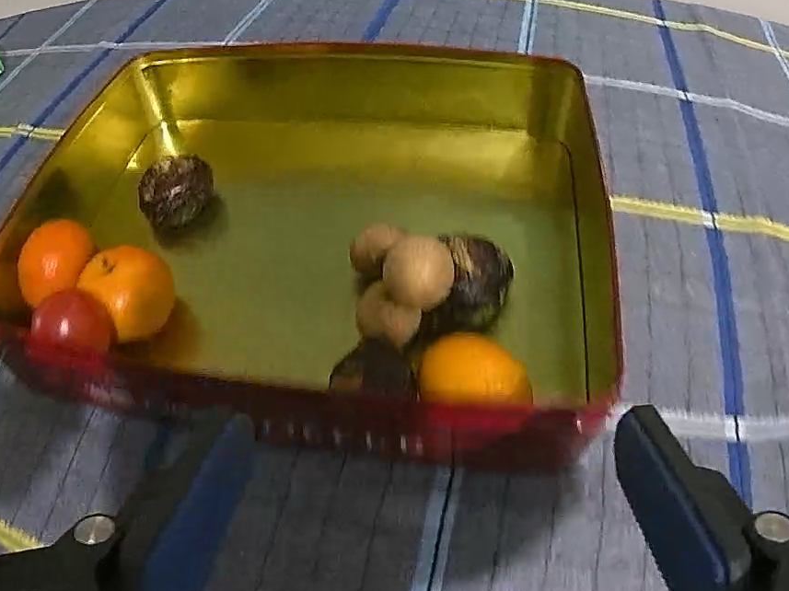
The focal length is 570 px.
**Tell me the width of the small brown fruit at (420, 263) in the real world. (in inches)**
roughly 0.9 in

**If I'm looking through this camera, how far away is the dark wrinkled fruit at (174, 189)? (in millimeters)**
It's 239 mm away.

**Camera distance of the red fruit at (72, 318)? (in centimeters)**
16.4 cm or so.

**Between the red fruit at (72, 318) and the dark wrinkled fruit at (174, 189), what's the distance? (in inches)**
The distance is about 3.6 in.

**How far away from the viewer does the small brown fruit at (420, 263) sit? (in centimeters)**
18.3 cm.

